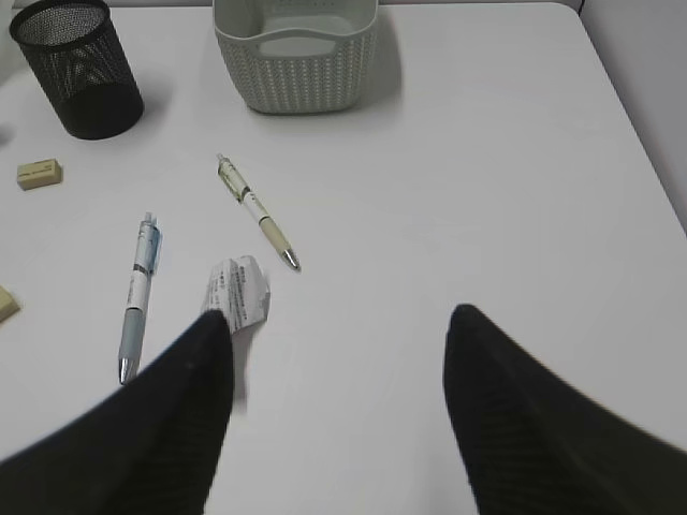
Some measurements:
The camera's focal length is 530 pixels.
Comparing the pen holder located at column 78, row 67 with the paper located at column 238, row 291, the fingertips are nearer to the paper.
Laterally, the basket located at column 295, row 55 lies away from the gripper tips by 30 millimeters left.
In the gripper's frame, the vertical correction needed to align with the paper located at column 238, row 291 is 109 millimeters down.
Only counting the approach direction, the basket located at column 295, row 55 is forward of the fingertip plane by 373 millimeters.
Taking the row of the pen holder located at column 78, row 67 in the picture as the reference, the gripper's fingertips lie below it.
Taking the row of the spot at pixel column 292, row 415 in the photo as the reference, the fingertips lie above it.
